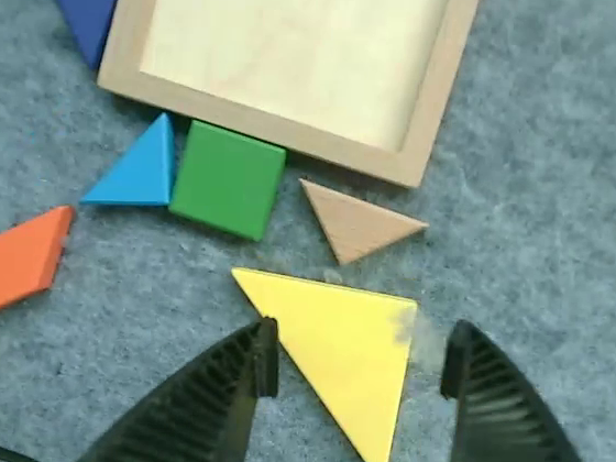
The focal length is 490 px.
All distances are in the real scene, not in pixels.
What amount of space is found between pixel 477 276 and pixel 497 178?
3.6 cm

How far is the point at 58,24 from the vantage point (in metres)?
0.19

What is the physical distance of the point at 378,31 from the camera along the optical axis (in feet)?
0.58

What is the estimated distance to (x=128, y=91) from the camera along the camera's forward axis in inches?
7.02

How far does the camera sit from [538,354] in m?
0.18

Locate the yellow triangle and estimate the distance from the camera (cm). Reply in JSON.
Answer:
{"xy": [342, 343], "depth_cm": 18.0}

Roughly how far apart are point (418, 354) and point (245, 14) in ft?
0.45

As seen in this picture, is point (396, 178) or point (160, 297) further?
point (160, 297)

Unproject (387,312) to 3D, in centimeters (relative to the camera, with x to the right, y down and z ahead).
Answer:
(2.9, 3.0, 17.8)

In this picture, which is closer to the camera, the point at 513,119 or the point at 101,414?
the point at 513,119

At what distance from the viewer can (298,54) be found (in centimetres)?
17.8

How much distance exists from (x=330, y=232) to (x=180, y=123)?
0.228 feet

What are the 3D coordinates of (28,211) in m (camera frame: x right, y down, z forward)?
(-0.109, -0.007, 0.195)

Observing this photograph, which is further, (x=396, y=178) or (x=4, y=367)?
(x=4, y=367)

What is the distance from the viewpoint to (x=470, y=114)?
17.7 centimetres

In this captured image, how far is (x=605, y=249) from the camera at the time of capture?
175 millimetres

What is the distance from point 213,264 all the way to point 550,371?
0.426 ft

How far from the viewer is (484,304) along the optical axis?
180mm
